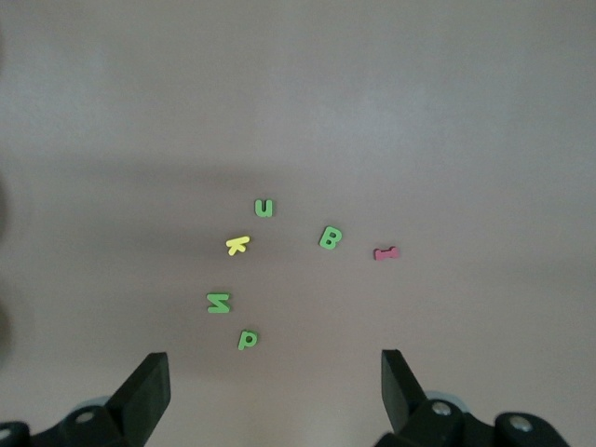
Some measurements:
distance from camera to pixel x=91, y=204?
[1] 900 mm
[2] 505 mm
2
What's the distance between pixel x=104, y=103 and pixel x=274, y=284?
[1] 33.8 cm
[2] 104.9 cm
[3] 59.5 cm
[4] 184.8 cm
1
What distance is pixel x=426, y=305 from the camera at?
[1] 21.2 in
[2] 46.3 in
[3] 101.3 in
1
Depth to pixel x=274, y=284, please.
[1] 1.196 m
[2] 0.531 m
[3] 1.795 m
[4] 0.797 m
2
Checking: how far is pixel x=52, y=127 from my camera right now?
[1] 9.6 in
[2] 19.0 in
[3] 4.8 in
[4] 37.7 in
2
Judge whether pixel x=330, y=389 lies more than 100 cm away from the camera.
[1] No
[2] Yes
1
